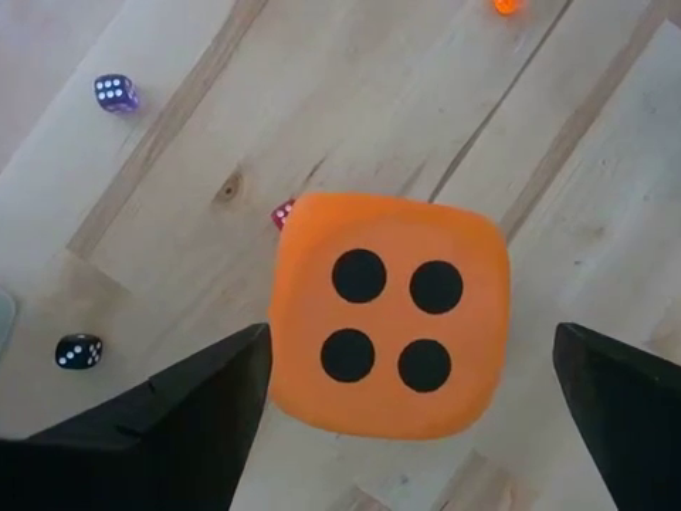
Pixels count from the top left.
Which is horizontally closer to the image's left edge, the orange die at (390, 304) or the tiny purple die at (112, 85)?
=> the tiny purple die
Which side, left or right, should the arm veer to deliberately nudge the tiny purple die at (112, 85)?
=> left
